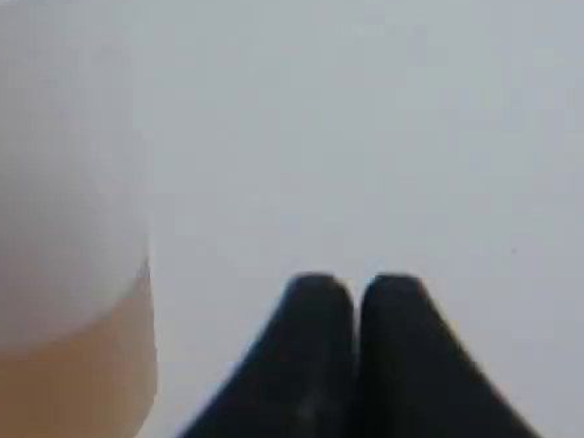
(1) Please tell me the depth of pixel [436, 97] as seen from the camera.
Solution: Roughly 47.0cm.
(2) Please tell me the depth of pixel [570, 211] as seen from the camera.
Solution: Roughly 41.7cm.
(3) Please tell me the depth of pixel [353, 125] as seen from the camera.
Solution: Roughly 45.1cm.
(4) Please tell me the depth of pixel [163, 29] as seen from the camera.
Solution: Roughly 50.0cm.
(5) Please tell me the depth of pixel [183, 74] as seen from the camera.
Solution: Roughly 47.6cm.
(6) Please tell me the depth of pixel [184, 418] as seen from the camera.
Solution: Roughly 33.9cm.
